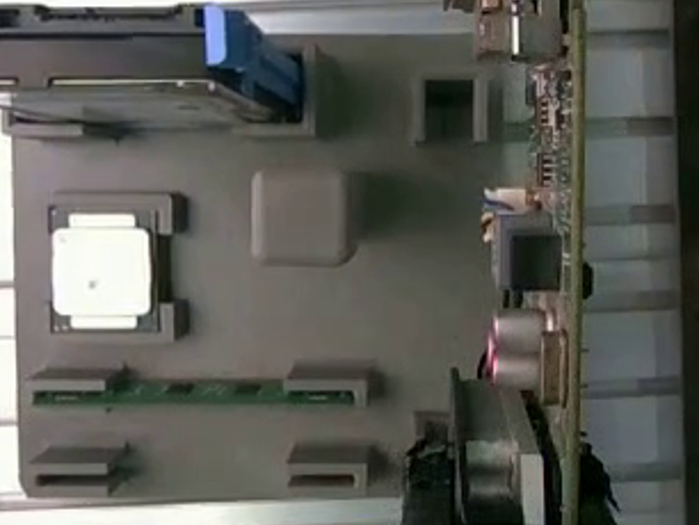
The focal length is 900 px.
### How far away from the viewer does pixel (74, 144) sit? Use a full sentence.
From the look of it, pixel (74, 144) is 0.411 meters from the camera.

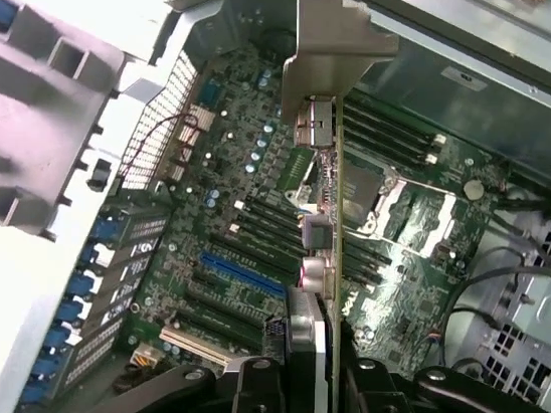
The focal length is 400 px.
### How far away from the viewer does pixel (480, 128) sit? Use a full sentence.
From the look of it, pixel (480, 128) is 0.334 meters from the camera.

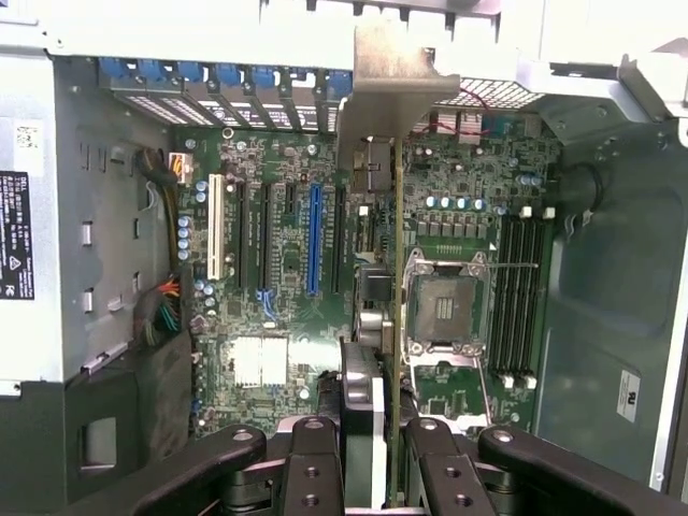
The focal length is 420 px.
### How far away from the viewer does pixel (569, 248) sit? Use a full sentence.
From the look of it, pixel (569, 248) is 0.347 meters from the camera.

